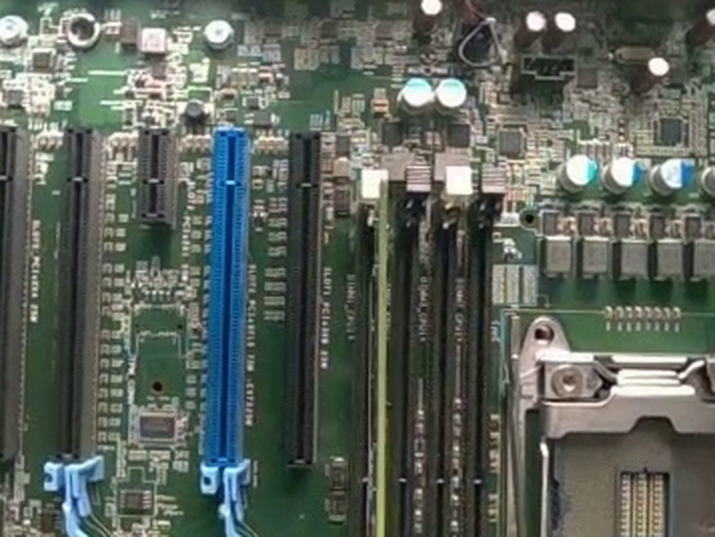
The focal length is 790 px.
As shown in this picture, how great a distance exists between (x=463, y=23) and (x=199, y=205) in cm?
9.2

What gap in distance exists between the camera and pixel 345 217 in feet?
0.737

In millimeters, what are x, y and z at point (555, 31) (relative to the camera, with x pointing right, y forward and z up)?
(55, 221, 66)

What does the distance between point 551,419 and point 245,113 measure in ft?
0.397

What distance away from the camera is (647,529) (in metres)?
0.220

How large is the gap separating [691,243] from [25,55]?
19.7 centimetres

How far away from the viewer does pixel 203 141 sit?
0.735 ft

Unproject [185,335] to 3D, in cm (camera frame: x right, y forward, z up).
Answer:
(-4.8, 22.1, -1.9)

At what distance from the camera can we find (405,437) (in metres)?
0.219

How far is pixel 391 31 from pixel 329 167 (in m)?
0.044

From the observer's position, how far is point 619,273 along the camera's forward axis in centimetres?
22.3

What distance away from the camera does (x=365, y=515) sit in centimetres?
21.8

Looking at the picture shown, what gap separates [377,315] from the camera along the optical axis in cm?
21.2

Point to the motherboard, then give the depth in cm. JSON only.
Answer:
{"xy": [151, 345], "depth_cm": 22.0}

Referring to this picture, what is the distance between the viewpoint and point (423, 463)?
0.219m
